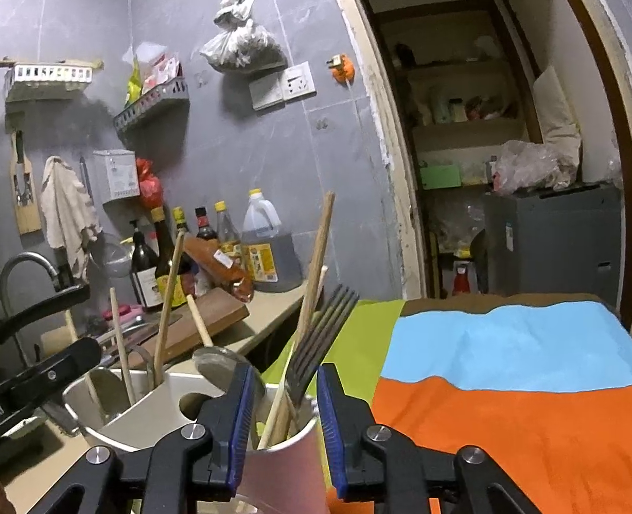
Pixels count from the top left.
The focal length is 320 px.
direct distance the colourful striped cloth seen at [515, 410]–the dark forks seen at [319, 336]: 22.6 centimetres
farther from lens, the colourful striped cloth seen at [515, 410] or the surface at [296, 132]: the surface at [296, 132]
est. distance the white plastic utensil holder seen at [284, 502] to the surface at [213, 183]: 86.2 centimetres
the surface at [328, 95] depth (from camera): 68.8 centimetres
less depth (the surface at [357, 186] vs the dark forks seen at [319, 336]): the dark forks seen at [319, 336]
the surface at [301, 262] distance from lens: 81.9 centimetres
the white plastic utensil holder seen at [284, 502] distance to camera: 11.0 centimetres
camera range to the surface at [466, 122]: 167.8 centimetres
